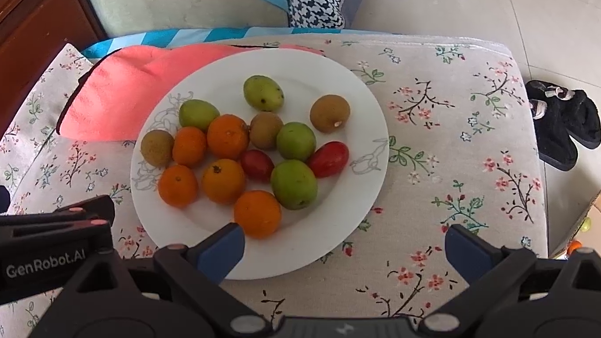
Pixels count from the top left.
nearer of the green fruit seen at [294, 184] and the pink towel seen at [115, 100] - the green fruit
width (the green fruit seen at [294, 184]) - 2.9cm
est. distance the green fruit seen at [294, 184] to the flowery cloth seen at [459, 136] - 14.4cm
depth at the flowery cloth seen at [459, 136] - 26.2cm
